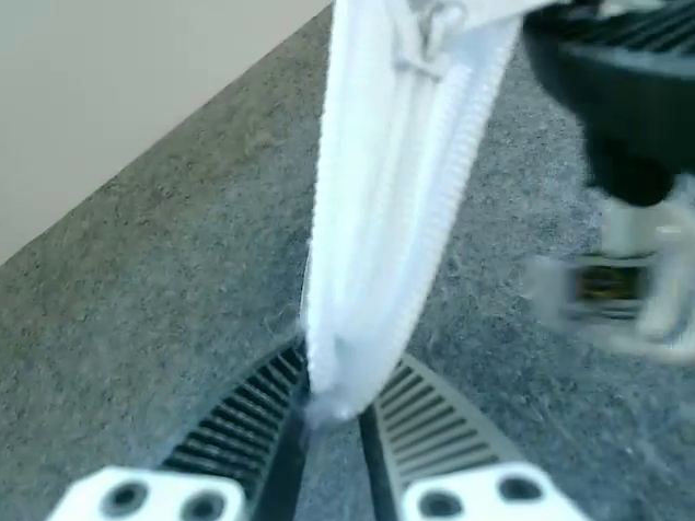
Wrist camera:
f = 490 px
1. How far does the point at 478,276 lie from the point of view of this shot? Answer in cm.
24.9 cm.
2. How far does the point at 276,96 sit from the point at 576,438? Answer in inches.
12.3 in.
